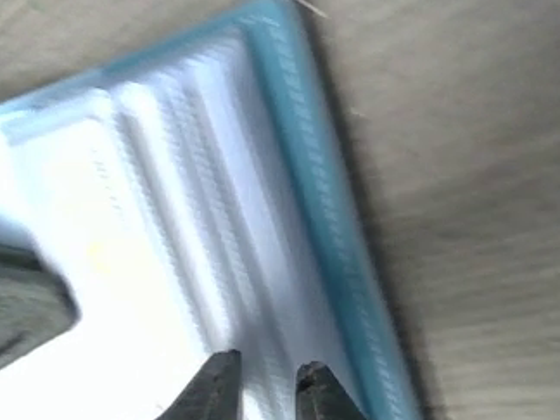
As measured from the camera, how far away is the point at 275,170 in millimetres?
145

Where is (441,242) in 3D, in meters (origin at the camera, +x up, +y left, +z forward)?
(-0.007, -0.031, 0.145)

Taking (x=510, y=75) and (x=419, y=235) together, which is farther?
(x=419, y=235)

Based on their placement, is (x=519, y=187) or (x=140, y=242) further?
(x=140, y=242)

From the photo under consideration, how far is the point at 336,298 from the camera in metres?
0.150

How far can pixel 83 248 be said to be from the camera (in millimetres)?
169

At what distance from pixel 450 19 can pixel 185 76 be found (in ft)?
0.160

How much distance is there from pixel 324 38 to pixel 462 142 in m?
0.033

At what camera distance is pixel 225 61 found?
0.141 metres

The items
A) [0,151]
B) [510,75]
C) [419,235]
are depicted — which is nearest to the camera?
[510,75]

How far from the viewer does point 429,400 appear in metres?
0.159

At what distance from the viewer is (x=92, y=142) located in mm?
155

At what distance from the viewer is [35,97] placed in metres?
0.193

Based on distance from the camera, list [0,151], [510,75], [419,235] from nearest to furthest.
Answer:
[510,75] → [419,235] → [0,151]

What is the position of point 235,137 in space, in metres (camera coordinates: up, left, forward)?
(0.013, 0.008, 0.143)

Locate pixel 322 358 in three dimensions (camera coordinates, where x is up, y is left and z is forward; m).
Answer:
(-0.030, -0.008, 0.146)

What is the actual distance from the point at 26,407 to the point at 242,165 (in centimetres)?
11.3

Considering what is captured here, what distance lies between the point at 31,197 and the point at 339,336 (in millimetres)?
79

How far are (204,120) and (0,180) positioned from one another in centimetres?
6.8

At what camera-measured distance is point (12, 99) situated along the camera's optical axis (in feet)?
0.658

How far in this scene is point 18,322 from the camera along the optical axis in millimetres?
180

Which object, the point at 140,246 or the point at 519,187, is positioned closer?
the point at 519,187

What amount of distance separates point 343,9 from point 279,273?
0.051 meters
